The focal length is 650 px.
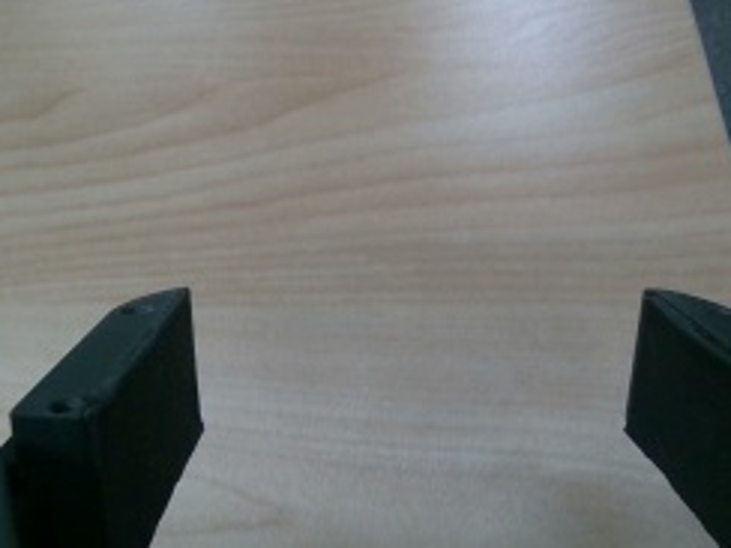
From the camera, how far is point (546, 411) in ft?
0.441

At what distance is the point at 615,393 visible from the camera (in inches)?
5.31

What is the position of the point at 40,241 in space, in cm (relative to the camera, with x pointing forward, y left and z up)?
(18.3, 9.2, 0.9)

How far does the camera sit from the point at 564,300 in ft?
0.489

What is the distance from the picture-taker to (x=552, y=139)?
179 mm

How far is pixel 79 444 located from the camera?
6.5cm

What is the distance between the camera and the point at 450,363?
14.4 cm

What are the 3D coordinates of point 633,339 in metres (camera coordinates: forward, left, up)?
(0.141, -0.058, -0.014)

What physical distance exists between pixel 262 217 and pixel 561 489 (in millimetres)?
101

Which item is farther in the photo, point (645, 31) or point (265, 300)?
point (645, 31)

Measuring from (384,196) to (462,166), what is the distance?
0.023 meters

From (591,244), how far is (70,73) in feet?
0.603

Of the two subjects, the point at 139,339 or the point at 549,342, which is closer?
the point at 139,339

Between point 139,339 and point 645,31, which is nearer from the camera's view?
point 139,339

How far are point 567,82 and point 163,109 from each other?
0.125 metres

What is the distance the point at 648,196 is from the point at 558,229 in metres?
0.025

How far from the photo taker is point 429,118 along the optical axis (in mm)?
190

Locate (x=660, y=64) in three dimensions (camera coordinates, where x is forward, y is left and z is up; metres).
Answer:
(0.190, -0.085, 0.061)

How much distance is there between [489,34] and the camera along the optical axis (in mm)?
208

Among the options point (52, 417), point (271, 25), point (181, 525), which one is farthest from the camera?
point (271, 25)

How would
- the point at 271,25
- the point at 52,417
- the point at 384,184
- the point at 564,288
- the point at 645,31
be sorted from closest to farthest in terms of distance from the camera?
1. the point at 52,417
2. the point at 564,288
3. the point at 384,184
4. the point at 645,31
5. the point at 271,25

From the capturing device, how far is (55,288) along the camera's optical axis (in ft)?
0.565

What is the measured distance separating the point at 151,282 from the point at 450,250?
0.078 metres
